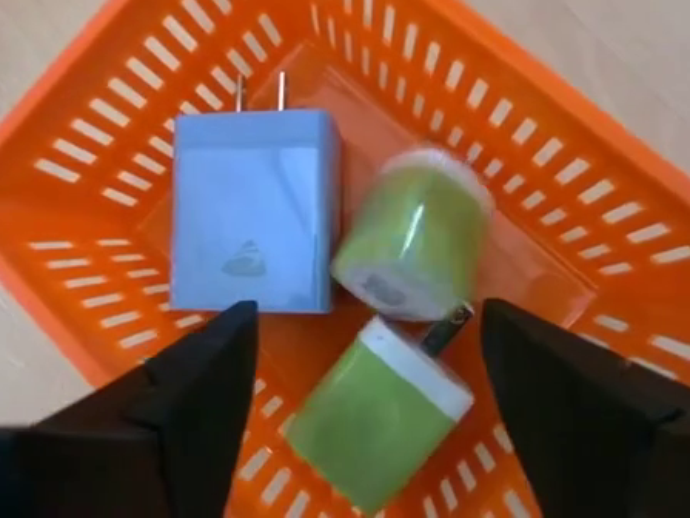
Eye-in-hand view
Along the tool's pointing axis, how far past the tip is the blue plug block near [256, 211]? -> Estimated 2.9 cm.
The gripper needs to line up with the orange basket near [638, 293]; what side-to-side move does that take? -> It comes to 7.1 cm to the right.
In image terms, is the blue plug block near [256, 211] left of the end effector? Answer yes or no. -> Yes.
